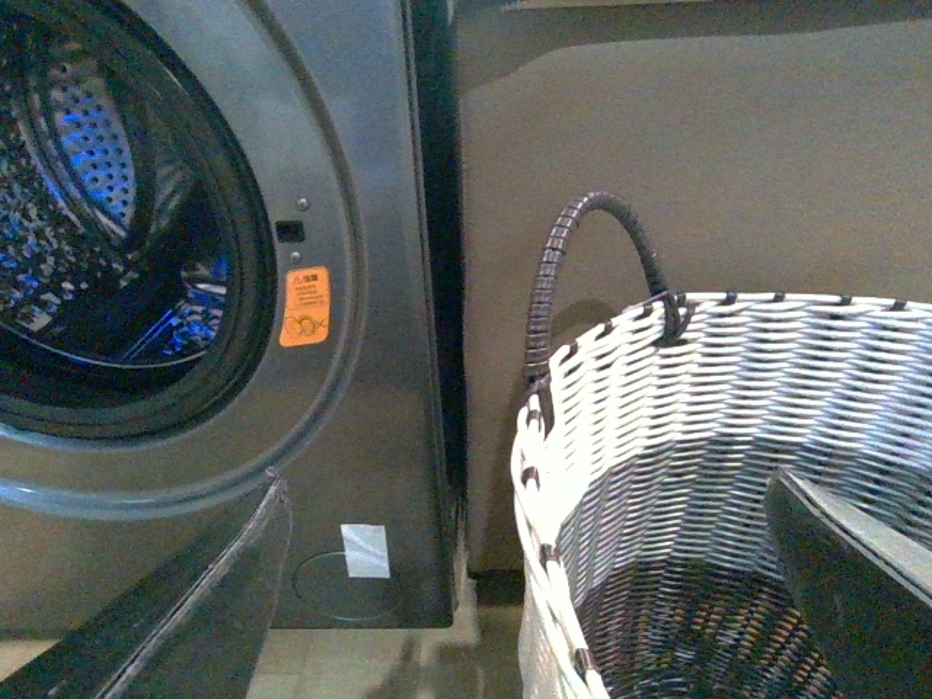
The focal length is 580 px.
0.02 meters of clearance, enough for the orange sticker? No
Distance, the orange sticker at pixel [306, 306] to the woven basket at pixel [757, 380]? Answer in m. Number only. 0.325
